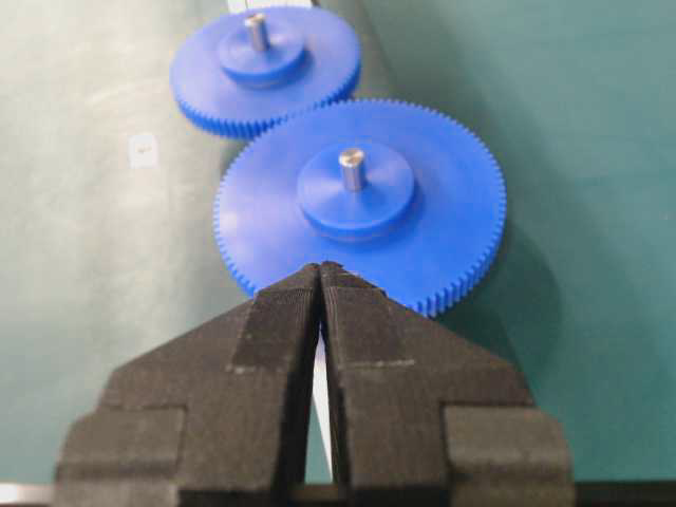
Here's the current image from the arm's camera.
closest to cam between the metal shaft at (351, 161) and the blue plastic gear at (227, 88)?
The metal shaft.
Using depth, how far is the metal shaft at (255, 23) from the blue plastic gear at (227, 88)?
4.0 cm.
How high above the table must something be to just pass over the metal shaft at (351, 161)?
7.9 cm.
